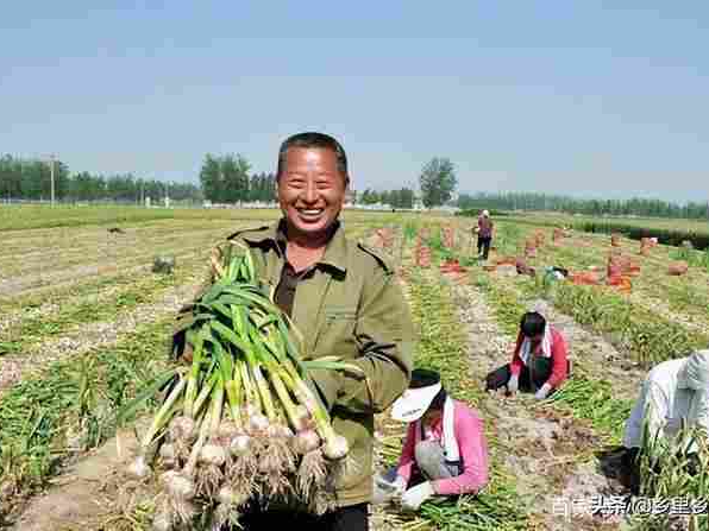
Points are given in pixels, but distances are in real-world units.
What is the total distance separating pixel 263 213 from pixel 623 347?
5645cm

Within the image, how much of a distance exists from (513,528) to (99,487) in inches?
101

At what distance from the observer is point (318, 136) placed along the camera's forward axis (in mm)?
1954

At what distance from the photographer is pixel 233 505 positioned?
5.48 ft

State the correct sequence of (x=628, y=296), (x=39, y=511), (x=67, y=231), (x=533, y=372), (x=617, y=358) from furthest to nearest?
(x=67, y=231)
(x=628, y=296)
(x=617, y=358)
(x=533, y=372)
(x=39, y=511)

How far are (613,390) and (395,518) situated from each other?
3604 mm

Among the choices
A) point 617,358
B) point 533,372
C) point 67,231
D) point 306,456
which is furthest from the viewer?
point 67,231

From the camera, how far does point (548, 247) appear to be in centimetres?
2578

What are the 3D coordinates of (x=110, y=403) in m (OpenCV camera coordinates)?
(-1.84, 1.04, 5.31)

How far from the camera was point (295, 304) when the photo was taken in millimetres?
1920

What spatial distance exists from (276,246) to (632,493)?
12.6 feet

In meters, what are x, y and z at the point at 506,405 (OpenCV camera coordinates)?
(1.43, 1.32, 6.57)

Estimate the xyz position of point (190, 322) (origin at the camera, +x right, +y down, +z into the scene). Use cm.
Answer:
(-43, 15, 184)

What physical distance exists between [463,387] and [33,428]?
3883mm

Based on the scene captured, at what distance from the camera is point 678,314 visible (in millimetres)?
11840

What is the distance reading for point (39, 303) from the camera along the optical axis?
10636mm

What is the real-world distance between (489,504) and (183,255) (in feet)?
54.6

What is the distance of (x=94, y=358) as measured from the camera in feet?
19.9

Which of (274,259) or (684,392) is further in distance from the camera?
(684,392)

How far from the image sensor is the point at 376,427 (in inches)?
224

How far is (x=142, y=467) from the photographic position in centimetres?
174

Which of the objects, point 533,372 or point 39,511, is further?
point 533,372

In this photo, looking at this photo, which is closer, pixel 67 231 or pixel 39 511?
pixel 39 511
